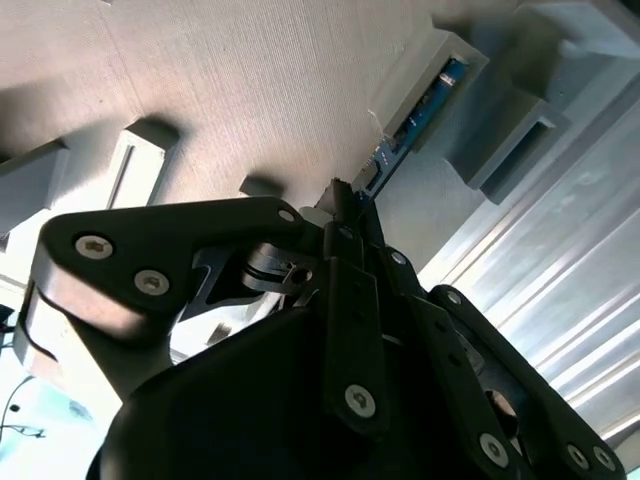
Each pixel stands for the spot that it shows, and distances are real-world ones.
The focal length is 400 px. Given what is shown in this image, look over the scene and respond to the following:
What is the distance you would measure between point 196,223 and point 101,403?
44 mm

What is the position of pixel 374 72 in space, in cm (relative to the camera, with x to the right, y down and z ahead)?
(2.0, -5.9, 14.1)

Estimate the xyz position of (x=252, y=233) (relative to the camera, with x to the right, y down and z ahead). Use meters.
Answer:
(-0.018, -0.001, 0.106)

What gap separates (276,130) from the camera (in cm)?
15.3

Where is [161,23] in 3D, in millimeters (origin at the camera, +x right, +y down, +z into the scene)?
(-54, -73, 135)

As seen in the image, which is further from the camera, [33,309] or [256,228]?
[256,228]

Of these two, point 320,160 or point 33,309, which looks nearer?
point 33,309

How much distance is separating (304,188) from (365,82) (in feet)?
0.16

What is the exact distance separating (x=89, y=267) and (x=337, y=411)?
0.05 m

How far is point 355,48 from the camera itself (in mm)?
137

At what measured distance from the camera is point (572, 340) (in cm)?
20.9

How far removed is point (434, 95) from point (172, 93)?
0.309ft

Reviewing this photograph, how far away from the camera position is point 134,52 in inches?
5.51

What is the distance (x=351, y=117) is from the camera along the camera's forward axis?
0.15 meters

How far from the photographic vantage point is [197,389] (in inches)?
2.47

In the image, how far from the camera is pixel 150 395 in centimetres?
5.9

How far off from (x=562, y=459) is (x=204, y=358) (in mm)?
74

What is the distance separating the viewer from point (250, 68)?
142 mm

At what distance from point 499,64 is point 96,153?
158 millimetres

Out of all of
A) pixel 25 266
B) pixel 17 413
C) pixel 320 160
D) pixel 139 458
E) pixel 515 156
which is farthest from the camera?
pixel 17 413

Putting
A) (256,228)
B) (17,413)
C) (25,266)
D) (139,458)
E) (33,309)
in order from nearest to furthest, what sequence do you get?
(139,458)
(33,309)
(256,228)
(25,266)
(17,413)

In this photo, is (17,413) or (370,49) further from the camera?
(17,413)

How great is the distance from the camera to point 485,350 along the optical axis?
0.350 feet
